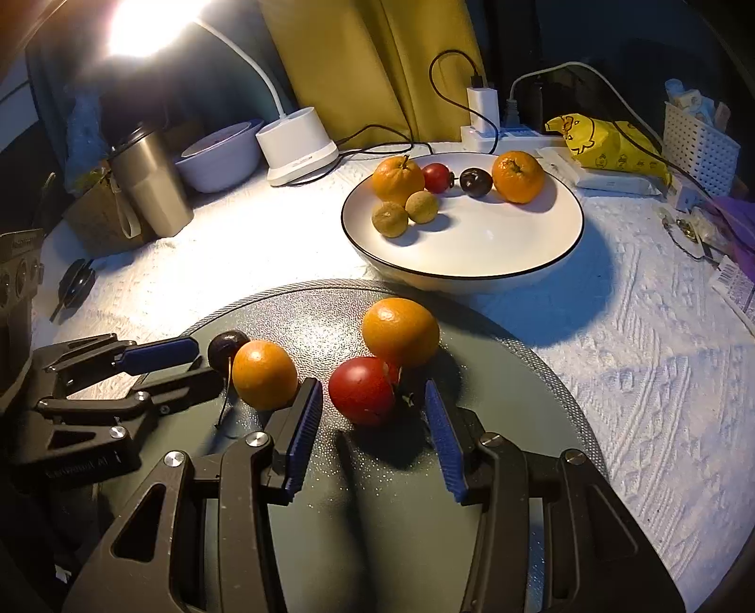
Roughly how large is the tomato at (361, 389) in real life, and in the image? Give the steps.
Actual size: about 2.9 cm
Edge pixels: (357, 424), (366, 357)
Size in pixels = sqrt((366 - 357)^2 + (424 - 357)^2) = 68 px
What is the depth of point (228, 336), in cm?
15.0
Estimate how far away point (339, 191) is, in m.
0.294
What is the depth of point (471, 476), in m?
0.068
